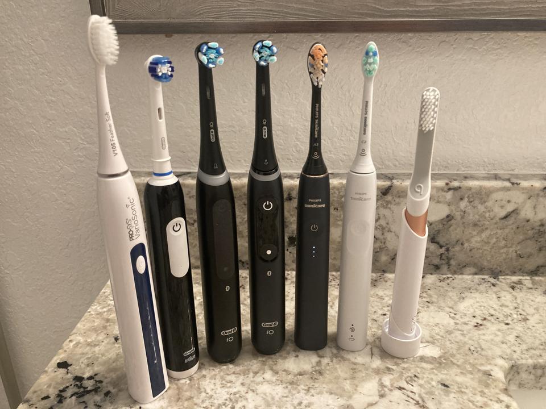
[request] depth from camera for the black electric toothbrush at <169, 237>
Give it in cm. Digits only.
[reply] 47.8
[request] What's farther from the viewpoint: the surface at <526, 306> or the surface at <209, 236>?
[reply] surface at <526, 306>
[request] If I drew a straight line from the black electric toothbrush at <169, 237> to the surface at <526, 306>, how long would it be? Give it in cm. Digits only.
[reply] 33.4
[request] Estimate the distance from the camera to the surface at <140, 320>. Give it in cm. Digits only.
[reply] 47.5
[request] Compute the depth of the surface at <123, 293> in camera coordinates. Give it in cm. Digits only.
[reply] 46.5
